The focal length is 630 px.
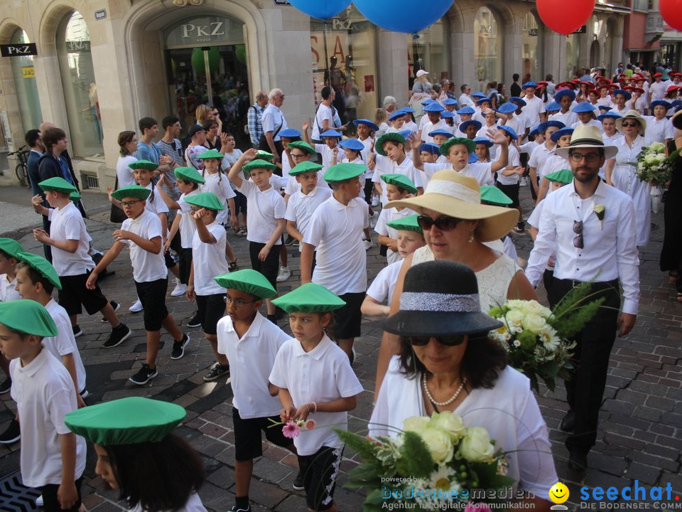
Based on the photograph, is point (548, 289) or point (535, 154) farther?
point (535, 154)

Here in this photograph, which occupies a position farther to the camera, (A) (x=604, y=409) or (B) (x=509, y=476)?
(A) (x=604, y=409)

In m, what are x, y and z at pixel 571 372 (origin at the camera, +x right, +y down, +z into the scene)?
(1.62, 0.82, 4.42)

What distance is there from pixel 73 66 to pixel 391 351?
16.7 m

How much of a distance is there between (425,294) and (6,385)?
17.7ft

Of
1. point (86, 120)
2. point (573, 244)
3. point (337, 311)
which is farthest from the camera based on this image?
point (86, 120)

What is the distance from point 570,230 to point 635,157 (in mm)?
5172

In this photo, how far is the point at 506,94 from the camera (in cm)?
2634

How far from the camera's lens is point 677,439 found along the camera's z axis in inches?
185

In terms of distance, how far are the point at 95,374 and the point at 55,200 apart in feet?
6.25

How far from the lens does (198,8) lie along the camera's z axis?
1447 cm

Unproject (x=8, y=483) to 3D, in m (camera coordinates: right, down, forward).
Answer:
(-2.51, 1.71, 4.67)

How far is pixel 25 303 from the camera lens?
142 inches

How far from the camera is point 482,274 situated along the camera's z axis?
3.20 m

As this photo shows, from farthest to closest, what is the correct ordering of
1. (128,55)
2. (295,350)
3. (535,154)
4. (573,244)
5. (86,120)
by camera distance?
1. (86,120)
2. (128,55)
3. (535,154)
4. (573,244)
5. (295,350)

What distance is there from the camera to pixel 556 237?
4.65 meters

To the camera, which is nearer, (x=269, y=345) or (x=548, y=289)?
(x=269, y=345)

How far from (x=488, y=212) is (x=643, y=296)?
18.4 feet

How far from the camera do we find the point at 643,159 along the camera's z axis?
8.04m

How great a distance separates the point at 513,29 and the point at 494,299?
1008 inches

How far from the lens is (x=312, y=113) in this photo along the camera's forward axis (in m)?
15.0

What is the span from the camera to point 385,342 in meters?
3.34

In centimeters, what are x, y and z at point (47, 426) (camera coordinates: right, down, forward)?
(-171, 99, 363)
